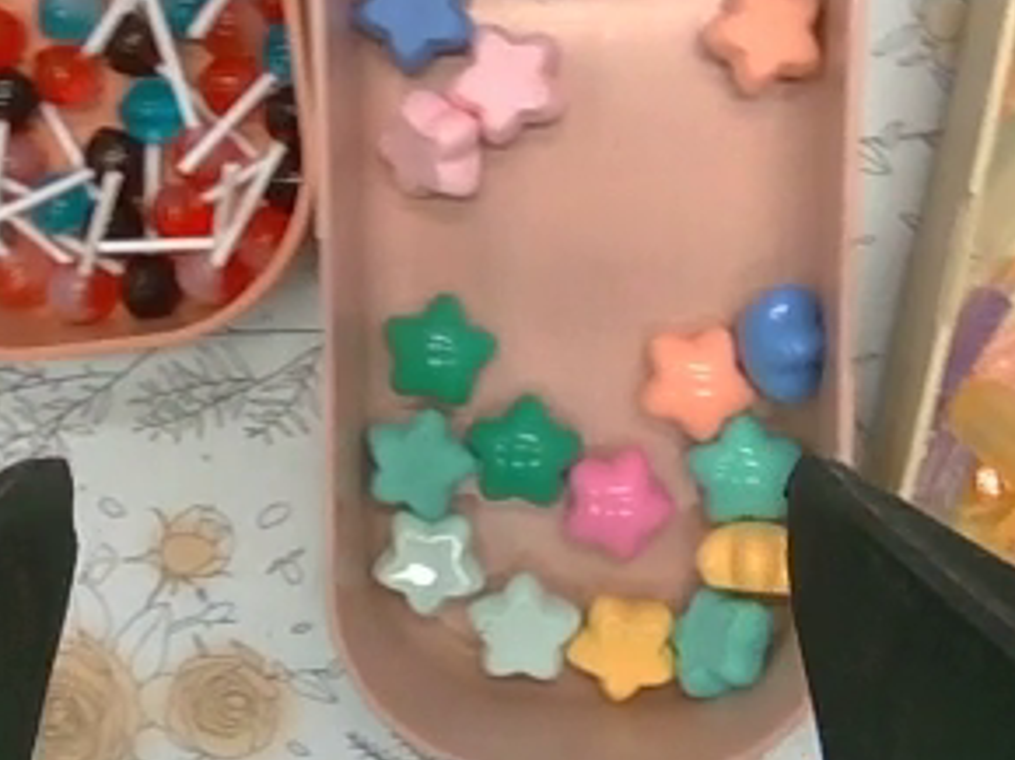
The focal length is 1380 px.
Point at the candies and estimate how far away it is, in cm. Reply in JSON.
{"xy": [526, 457], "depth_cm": 29.2}
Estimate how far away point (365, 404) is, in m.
0.302
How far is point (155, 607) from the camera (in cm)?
32.6
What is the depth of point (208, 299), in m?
0.299
